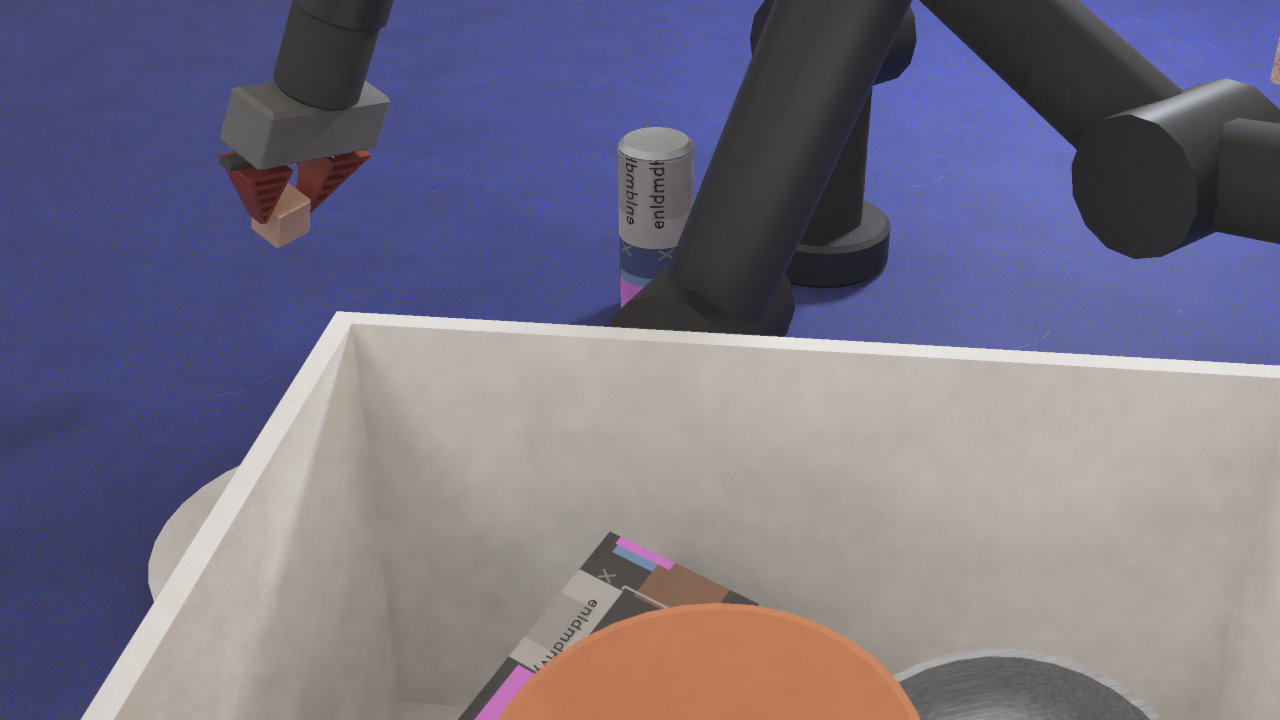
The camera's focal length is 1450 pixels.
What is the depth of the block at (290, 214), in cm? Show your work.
Actual span ≈ 4.0 cm
Edge pixels: (266, 239), (307, 197)
Apparent span = √((307 - 266)² + (239 - 197)²) = 59 px
Distance = focal length × actual span / apparent span = 1450 × 4.0 / 59 = 98.3 cm
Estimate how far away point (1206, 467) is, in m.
0.591
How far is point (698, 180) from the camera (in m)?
1.262
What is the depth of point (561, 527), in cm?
65.1
